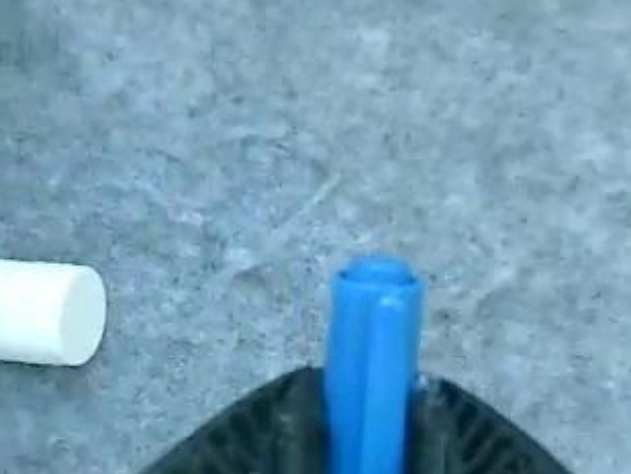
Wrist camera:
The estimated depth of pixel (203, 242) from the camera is 19.1 centimetres.
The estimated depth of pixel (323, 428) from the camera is 12.1 centimetres.
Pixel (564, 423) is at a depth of 17.4 centimetres.
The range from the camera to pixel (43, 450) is 20.4 centimetres.
